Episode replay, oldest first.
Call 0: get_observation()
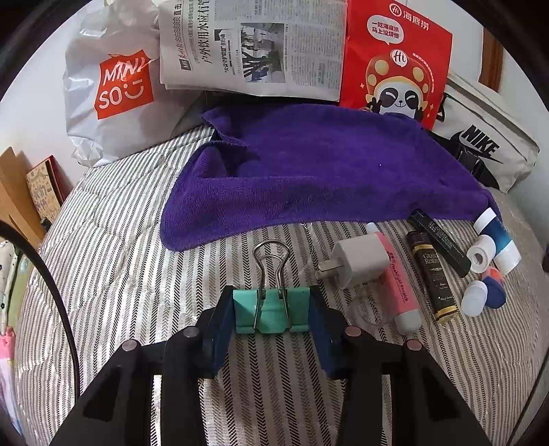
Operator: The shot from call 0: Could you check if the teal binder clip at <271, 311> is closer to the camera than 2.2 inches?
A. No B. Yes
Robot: A. No
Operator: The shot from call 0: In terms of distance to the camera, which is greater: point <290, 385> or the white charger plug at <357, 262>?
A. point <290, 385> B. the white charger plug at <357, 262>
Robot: B. the white charger plug at <357, 262>
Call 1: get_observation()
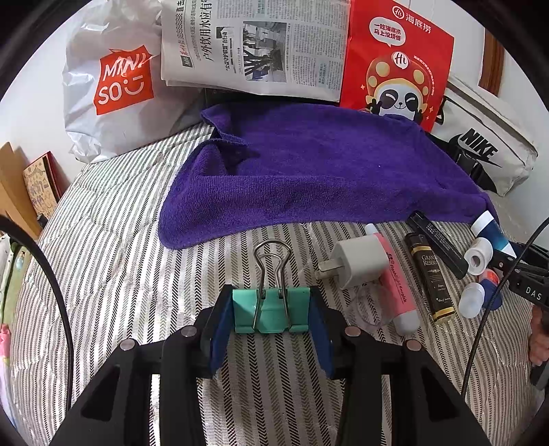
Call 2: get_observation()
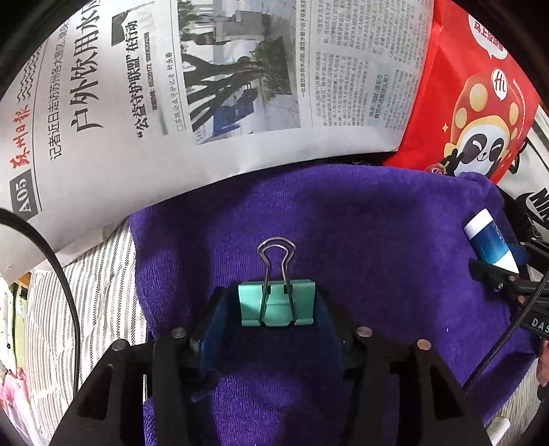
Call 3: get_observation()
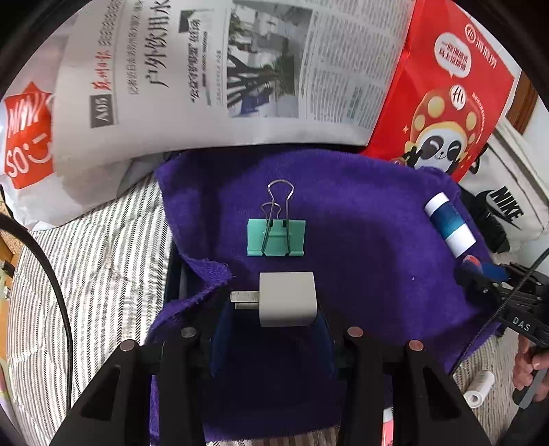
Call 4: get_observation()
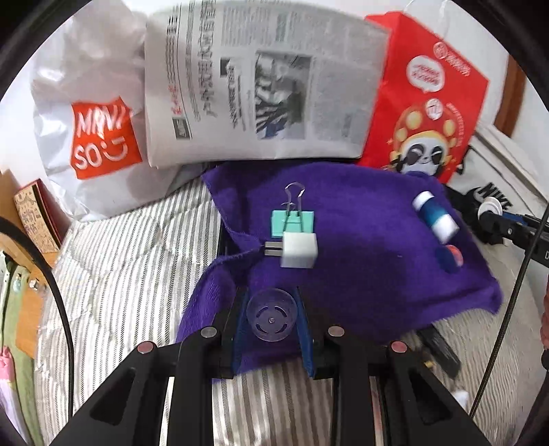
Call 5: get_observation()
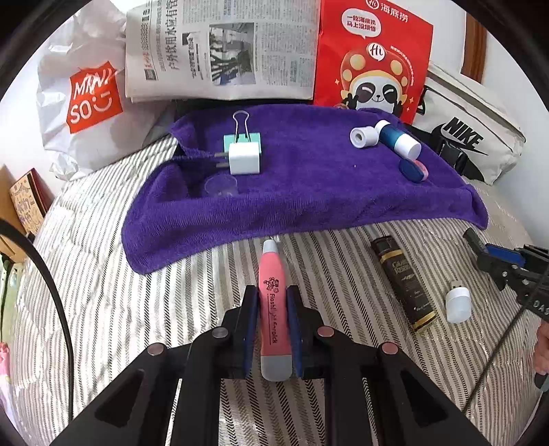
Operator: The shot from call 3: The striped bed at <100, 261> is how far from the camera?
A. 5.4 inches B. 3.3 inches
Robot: A. 5.4 inches
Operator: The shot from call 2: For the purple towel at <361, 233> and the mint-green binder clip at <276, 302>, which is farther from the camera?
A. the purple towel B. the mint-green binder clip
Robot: A. the purple towel
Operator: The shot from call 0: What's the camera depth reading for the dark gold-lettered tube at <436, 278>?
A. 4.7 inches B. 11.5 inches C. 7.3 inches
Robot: A. 4.7 inches
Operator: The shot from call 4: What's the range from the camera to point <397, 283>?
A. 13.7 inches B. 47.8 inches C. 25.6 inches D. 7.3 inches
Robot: D. 7.3 inches
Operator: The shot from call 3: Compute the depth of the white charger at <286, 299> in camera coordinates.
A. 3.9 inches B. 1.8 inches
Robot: A. 3.9 inches
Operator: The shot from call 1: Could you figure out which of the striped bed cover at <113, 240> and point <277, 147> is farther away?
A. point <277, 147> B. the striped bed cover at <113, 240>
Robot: A. point <277, 147>
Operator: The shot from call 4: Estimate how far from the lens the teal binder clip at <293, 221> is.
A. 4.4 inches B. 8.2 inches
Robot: B. 8.2 inches
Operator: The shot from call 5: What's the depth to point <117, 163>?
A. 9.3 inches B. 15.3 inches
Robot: A. 9.3 inches
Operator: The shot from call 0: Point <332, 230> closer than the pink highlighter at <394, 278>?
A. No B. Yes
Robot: A. No
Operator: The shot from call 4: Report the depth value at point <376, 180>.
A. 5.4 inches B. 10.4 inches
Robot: B. 10.4 inches
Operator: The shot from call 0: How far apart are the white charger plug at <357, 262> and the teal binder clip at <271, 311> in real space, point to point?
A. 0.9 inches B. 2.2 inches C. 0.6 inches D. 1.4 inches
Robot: B. 2.2 inches
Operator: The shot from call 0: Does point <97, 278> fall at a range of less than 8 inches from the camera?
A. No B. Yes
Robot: B. Yes
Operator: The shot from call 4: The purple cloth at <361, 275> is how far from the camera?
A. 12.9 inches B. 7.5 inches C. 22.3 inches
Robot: B. 7.5 inches
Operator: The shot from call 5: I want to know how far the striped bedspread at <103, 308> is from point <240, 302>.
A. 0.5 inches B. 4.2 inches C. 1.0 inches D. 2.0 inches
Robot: B. 4.2 inches
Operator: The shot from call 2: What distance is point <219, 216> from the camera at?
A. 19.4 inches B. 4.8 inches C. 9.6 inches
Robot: B. 4.8 inches
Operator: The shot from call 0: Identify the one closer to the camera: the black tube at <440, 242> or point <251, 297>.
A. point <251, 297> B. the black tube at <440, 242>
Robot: A. point <251, 297>
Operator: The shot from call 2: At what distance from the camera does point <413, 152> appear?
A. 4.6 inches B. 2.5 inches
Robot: A. 4.6 inches
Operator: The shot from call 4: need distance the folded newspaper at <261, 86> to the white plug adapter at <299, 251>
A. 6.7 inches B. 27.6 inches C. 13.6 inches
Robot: A. 6.7 inches
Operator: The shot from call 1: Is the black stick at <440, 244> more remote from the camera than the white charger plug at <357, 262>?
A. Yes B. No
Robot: A. Yes
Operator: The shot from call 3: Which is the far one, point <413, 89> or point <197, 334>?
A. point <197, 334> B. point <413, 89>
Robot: B. point <413, 89>
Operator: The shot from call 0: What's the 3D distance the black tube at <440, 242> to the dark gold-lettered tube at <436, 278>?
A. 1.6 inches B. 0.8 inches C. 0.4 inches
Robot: A. 1.6 inches
